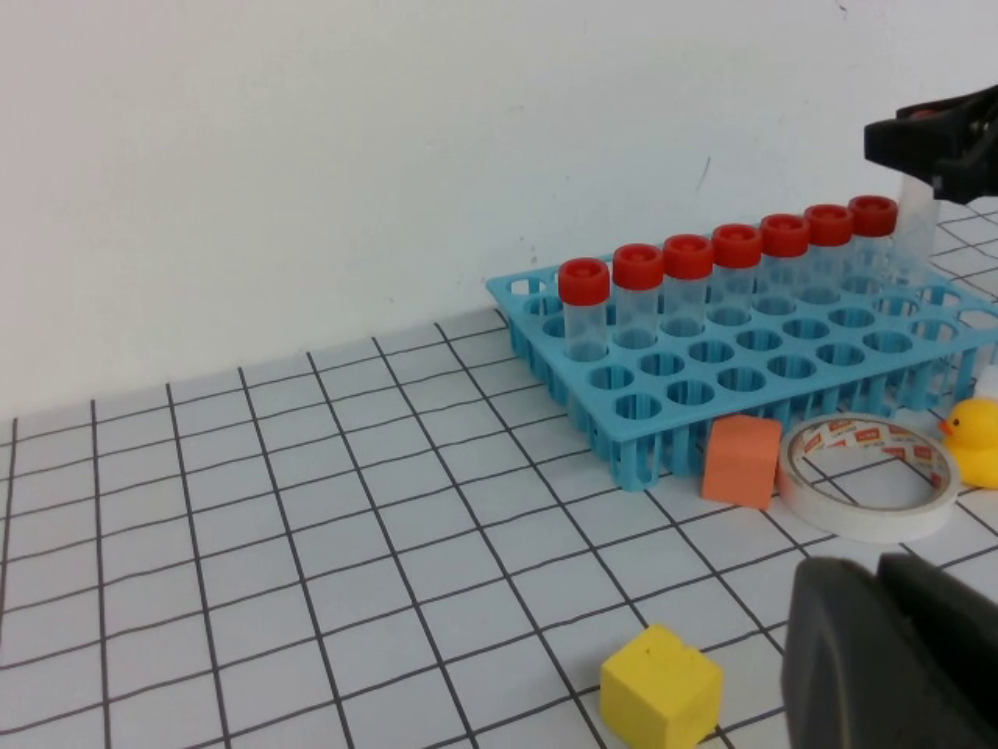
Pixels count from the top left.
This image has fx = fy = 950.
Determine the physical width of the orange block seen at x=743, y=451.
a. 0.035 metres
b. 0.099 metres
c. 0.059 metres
a.

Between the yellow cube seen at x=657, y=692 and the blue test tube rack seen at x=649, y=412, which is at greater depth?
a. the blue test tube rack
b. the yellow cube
a.

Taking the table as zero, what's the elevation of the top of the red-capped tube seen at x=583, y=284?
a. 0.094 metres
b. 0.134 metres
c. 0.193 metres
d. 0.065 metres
a.

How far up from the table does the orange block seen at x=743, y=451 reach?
0.032 metres

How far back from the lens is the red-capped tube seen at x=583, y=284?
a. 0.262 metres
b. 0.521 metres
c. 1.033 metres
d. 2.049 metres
b.

